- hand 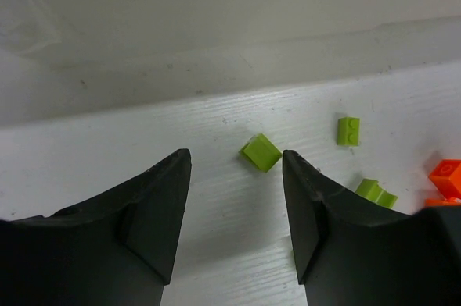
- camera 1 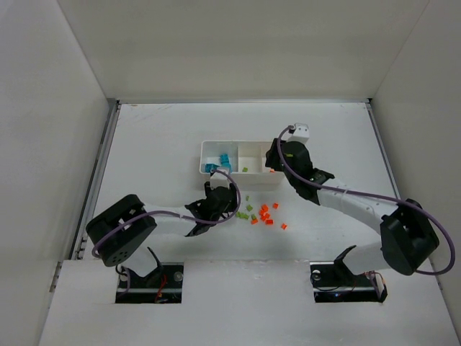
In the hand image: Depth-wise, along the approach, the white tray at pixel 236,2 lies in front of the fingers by 0.021 meters.
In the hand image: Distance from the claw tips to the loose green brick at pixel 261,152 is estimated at 0.011 meters.
